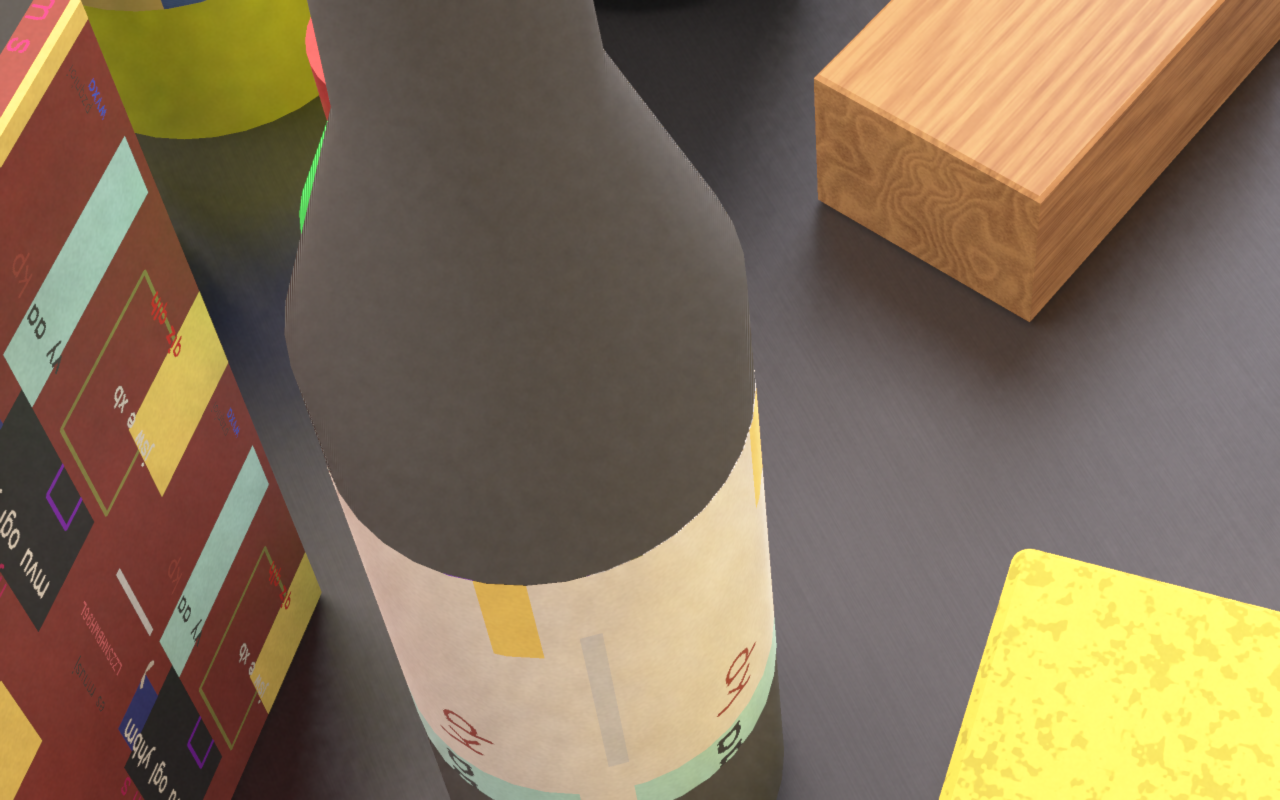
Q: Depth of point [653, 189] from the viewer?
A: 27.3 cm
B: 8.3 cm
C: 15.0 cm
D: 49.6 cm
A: A
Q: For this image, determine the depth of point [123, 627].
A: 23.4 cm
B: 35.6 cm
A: B
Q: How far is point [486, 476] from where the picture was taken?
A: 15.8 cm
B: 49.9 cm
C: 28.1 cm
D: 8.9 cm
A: C
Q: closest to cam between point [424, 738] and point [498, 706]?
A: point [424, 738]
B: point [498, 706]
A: B
